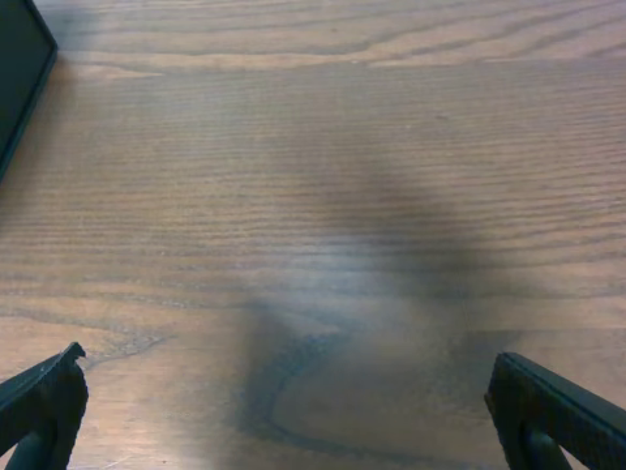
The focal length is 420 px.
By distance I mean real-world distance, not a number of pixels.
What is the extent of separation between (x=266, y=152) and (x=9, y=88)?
0.546ft

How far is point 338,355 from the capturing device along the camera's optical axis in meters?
0.19

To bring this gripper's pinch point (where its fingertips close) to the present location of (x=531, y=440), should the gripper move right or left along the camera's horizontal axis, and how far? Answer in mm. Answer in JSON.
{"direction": "right", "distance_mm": 49}

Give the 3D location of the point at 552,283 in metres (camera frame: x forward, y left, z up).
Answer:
(0.206, -0.112, -0.023)

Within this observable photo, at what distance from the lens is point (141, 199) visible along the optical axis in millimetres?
229

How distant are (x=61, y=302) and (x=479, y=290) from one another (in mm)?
201

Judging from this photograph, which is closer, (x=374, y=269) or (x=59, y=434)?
(x=59, y=434)

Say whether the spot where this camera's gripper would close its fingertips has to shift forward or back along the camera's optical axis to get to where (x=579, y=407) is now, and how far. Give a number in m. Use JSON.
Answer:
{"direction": "back", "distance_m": 0.022}

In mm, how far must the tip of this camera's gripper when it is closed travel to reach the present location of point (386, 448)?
98

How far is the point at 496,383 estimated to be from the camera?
0.10m

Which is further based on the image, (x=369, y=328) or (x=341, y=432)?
(x=369, y=328)

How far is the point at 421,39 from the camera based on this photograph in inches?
11.57

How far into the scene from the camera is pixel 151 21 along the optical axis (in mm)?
308

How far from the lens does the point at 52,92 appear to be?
27.1 cm

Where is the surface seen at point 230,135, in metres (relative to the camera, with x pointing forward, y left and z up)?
(0.252, 0.050, 0.060)

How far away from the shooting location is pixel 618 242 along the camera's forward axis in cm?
21.7

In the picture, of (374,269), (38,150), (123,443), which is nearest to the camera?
(123,443)

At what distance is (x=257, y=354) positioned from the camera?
188mm

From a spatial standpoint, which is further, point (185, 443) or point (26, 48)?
point (26, 48)

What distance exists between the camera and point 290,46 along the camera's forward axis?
0.29 metres

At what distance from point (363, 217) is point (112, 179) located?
14.3 centimetres

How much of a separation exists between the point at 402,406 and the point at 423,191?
0.11 m

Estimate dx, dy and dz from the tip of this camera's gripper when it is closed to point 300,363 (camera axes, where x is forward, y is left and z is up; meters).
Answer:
(0.092, -0.001, -0.022)

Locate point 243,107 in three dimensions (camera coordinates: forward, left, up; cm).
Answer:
(26.3, 4.4, 8.0)

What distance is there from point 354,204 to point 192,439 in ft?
0.44

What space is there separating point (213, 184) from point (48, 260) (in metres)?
0.09

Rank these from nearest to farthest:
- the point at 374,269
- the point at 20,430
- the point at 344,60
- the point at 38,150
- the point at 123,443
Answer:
1. the point at 20,430
2. the point at 123,443
3. the point at 374,269
4. the point at 38,150
5. the point at 344,60
